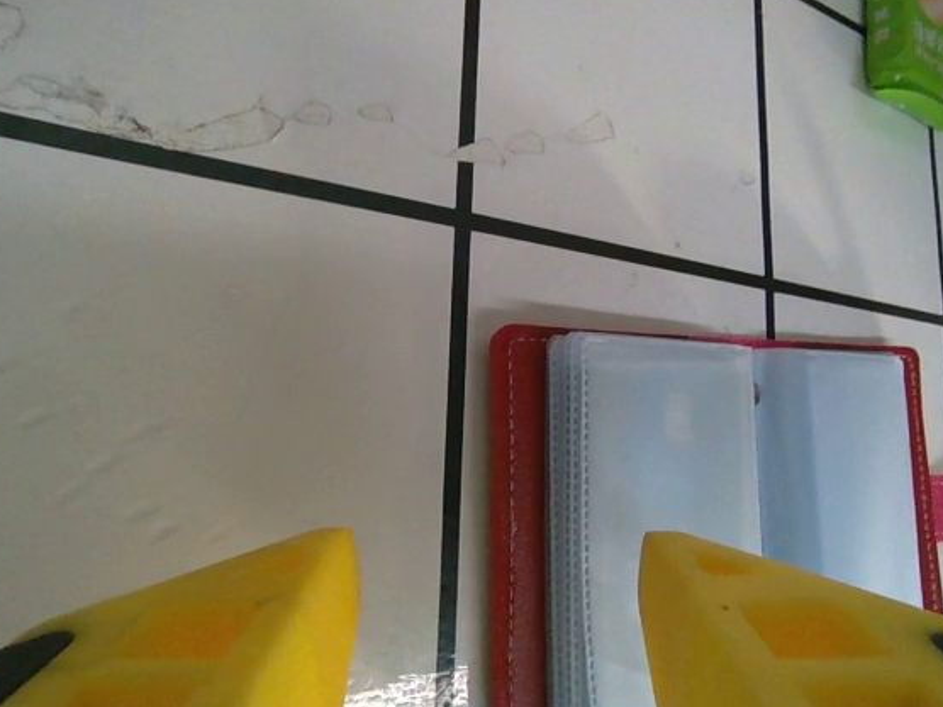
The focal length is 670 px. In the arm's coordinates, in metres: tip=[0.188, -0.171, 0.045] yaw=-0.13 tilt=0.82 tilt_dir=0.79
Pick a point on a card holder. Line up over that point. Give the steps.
Card holder: pixel (728, 502)
Spot straight below the gripper: (387, 529)
Offset right in the picture ≈ 0.077 m
Offset up in the picture ≈ 0.002 m
Picture right, in the arm's axes = (cos(yaw), sin(yaw)) = (cos(-0.13), sin(-0.13)) = (0.992, -0.130)
Picture up, in the arm's axes = (-sin(yaw), cos(yaw)) = (0.130, 0.992)
Move = offset right × picture right + offset up × picture up = 0.077 × (0.992, -0.130) + 0.002 × (0.130, 0.992) = (0.077, -0.008) m
Goal = tip + move = (0.188, -0.171) + (0.077, -0.008) = (0.265, -0.179) m
Length of the move = √(0.077² + (-0.008)²) = 0.077 m
Lined up before the move (within 0.02 m)? 0.077 ≥ 0.02, so no
